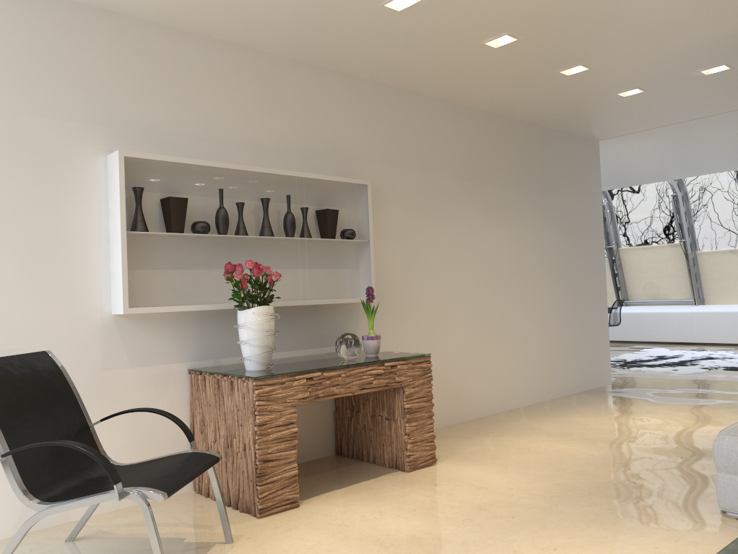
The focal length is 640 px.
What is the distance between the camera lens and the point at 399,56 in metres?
4.69

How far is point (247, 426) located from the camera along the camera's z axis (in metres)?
3.48

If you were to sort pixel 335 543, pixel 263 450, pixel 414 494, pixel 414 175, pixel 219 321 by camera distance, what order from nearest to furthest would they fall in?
1. pixel 335 543
2. pixel 263 450
3. pixel 414 494
4. pixel 219 321
5. pixel 414 175

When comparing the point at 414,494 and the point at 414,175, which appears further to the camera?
the point at 414,175

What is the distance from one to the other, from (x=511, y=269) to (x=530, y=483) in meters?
2.87

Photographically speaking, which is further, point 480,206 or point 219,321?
point 480,206

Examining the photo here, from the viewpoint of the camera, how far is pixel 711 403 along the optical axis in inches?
241

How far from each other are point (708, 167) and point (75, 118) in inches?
364

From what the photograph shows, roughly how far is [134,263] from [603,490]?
2954 mm

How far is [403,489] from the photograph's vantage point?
150 inches

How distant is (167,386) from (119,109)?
66.1 inches

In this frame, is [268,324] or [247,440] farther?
[268,324]

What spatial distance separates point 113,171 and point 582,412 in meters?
4.54

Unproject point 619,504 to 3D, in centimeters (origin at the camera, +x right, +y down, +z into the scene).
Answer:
(133, 121, 340)

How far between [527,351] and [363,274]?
96.8 inches

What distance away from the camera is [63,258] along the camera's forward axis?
3.53 metres

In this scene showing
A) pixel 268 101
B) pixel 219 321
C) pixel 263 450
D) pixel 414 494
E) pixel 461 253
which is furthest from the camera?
pixel 461 253

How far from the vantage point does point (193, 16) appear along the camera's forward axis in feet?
12.8

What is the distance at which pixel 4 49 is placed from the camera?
3.38m

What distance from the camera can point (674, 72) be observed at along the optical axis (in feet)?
17.4

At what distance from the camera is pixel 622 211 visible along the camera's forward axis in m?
12.8

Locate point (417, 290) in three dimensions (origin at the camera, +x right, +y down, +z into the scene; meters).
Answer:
(0.41, 0.12, 5.41)

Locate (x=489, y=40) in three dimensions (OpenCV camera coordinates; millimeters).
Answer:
(835, -1645, 4449)
